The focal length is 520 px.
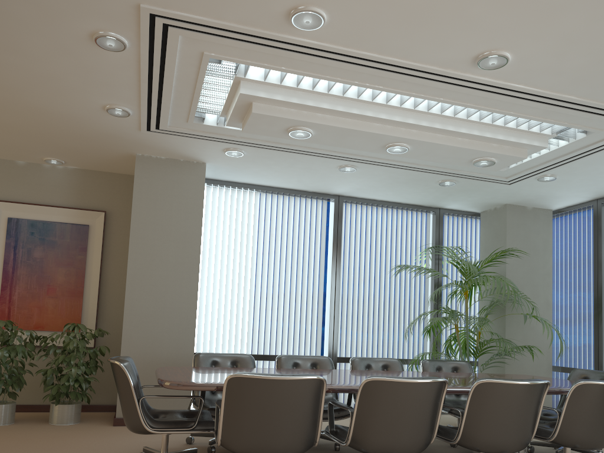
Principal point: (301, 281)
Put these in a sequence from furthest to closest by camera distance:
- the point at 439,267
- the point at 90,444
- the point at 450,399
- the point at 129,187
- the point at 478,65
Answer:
the point at 439,267, the point at 129,187, the point at 450,399, the point at 90,444, the point at 478,65

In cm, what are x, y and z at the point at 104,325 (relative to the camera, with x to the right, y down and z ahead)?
(-249, 55, 656)

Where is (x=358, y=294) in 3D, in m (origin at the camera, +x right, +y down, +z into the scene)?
(0.81, 0.18, 7.47)

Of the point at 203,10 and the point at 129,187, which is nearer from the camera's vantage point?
the point at 203,10

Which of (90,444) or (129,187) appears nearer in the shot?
(90,444)

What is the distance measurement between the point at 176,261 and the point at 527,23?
4.18m

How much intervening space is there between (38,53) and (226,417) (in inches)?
116

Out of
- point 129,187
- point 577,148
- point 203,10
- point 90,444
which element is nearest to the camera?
point 203,10

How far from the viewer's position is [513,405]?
363cm

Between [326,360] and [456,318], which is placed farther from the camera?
[456,318]

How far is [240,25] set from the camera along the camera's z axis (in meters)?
3.30

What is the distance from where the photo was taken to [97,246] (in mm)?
6567

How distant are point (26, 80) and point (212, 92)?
1486 mm

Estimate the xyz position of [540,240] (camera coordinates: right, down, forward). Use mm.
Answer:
(3438, -589, 7494)

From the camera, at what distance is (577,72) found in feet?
12.1

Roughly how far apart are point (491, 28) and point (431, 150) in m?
1.69

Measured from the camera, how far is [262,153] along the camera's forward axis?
225 inches

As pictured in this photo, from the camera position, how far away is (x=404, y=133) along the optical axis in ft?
15.0

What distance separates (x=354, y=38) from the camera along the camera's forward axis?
3.40m

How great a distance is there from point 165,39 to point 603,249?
6001 mm

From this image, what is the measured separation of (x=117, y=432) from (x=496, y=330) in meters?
5.16

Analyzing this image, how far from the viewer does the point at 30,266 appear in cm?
632

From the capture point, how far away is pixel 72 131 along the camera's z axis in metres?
5.32
